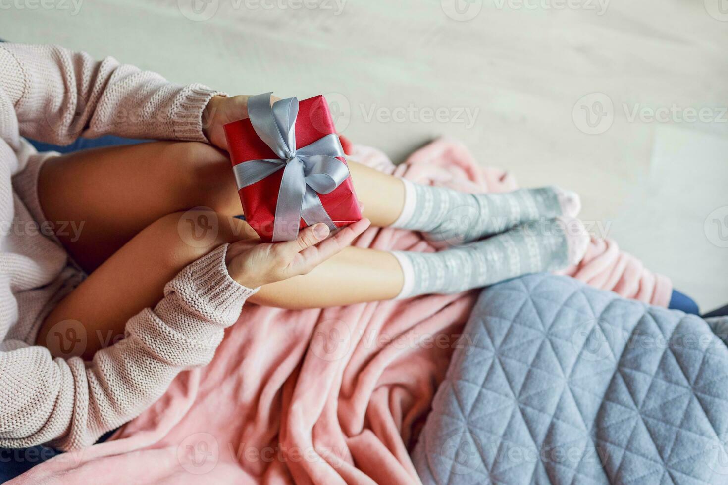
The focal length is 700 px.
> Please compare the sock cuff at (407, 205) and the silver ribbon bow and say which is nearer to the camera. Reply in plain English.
Should be the silver ribbon bow.
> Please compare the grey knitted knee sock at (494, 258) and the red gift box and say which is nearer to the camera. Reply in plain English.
Should be the red gift box.
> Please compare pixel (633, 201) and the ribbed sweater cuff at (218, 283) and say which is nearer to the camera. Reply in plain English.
Should be the ribbed sweater cuff at (218, 283).
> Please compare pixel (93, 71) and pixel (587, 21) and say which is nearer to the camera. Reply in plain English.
Should be pixel (93, 71).
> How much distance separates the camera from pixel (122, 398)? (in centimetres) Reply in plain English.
Close to 84.2 centimetres.
